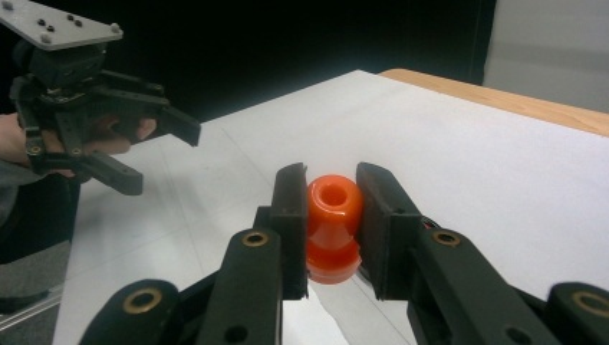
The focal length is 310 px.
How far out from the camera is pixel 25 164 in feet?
0.89

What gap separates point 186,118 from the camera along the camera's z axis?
0.29 meters

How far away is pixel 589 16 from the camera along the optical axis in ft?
3.88

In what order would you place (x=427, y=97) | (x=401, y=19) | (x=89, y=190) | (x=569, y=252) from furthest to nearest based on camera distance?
(x=401, y=19) > (x=427, y=97) > (x=89, y=190) > (x=569, y=252)

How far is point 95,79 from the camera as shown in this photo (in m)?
0.26

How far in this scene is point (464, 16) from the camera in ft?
3.71

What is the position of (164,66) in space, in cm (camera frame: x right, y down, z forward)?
(-29.1, -21.9, 64.8)

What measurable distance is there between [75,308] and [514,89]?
1.83 metres

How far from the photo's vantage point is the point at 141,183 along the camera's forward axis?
0.22 m

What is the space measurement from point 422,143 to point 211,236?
24.8 centimetres

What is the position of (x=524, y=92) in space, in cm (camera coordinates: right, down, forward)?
(106.0, -38.0, 148.5)

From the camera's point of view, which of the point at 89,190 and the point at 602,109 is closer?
the point at 89,190

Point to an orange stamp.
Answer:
(332, 223)

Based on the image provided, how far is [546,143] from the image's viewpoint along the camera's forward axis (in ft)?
1.04

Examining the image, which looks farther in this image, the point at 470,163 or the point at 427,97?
the point at 427,97

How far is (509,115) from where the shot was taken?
37.3cm

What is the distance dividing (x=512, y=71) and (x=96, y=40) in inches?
69.50

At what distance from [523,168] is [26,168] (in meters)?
0.45
